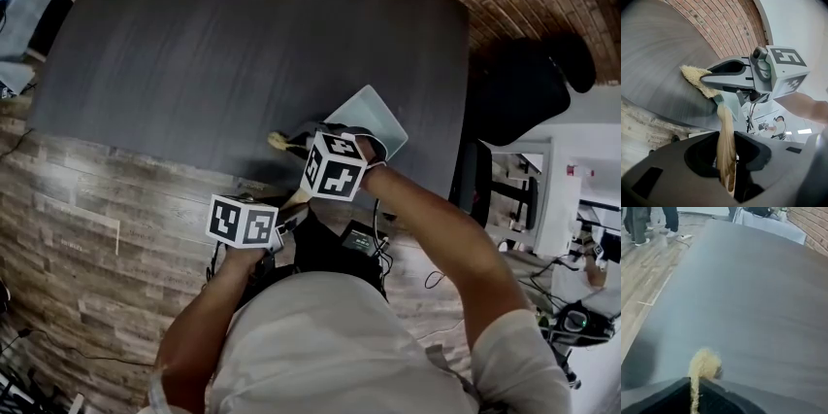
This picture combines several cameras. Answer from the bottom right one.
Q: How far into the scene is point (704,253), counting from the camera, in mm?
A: 306 millimetres
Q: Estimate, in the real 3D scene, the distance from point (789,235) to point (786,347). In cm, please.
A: 117.9 centimetres
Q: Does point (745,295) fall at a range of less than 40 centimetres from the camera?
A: Yes
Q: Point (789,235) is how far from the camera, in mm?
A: 1007 millimetres
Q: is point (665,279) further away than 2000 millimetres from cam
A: No
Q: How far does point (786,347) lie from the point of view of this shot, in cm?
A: 18.6 centimetres
